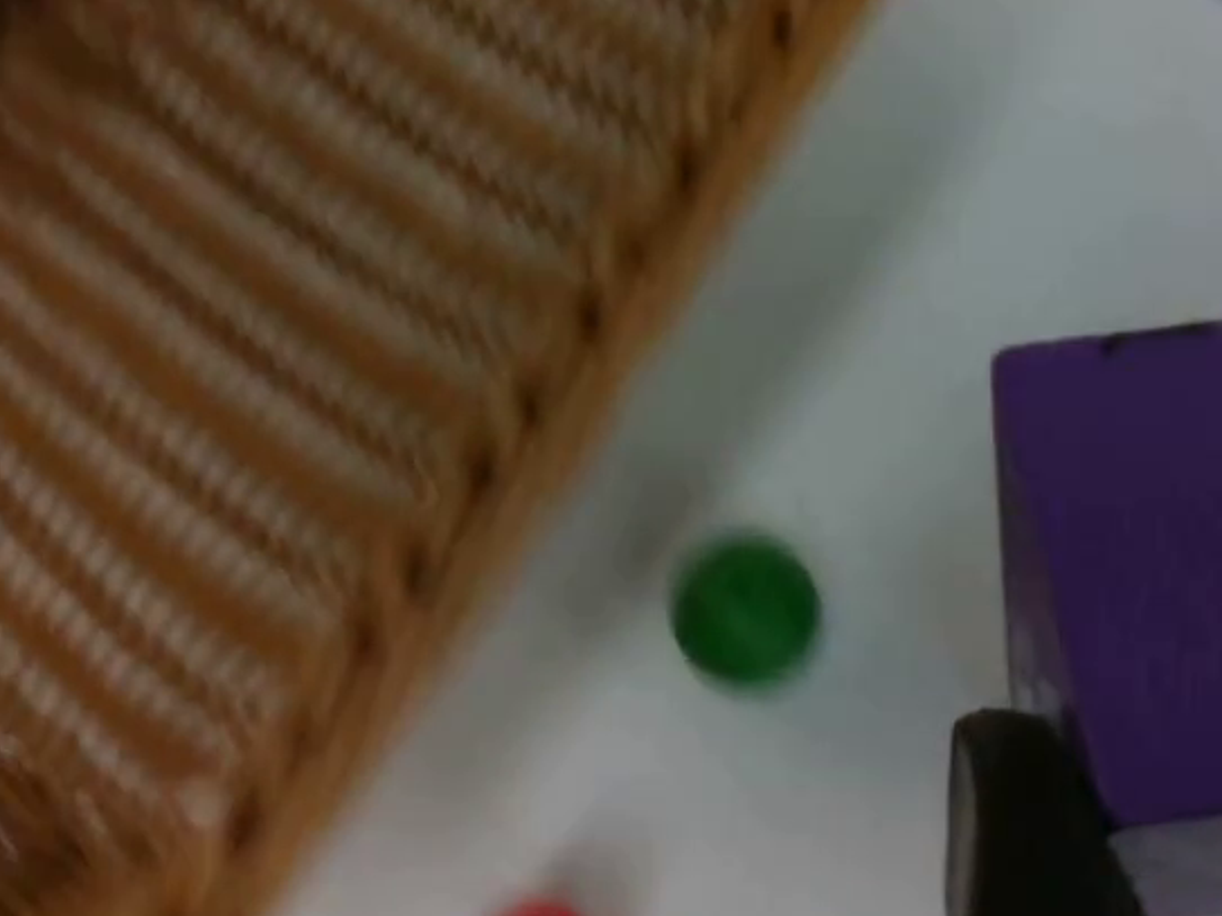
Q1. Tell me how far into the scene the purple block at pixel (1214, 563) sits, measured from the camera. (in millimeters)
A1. approximately 122 millimeters

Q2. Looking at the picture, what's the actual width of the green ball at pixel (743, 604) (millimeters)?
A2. approximately 42 millimeters

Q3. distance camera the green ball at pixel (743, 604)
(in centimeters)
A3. approximately 38.6 centimeters

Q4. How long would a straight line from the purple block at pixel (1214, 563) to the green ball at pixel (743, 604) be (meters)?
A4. approximately 0.268 meters

